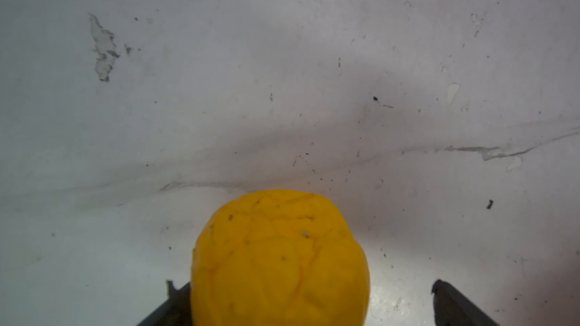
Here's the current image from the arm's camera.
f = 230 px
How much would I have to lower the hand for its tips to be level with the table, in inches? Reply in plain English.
The tips are 1.4 in up.

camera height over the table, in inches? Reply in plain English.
It's 4.8 in up.

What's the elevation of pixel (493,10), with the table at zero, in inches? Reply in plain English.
Its height is 0.0 in.

